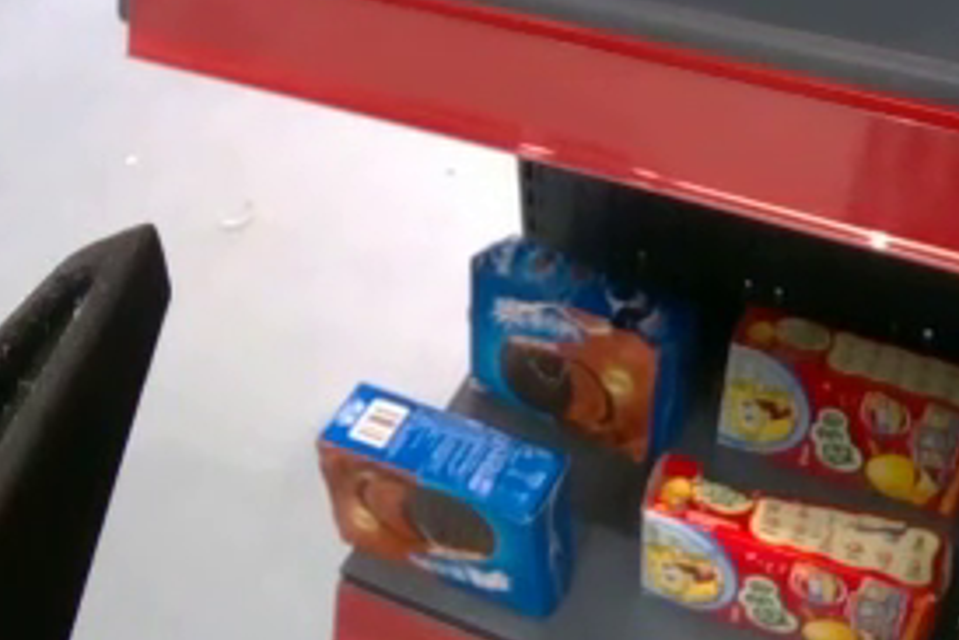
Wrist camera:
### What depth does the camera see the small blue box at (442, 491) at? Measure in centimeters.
58.7 centimeters

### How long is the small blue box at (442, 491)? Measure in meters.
0.138 meters

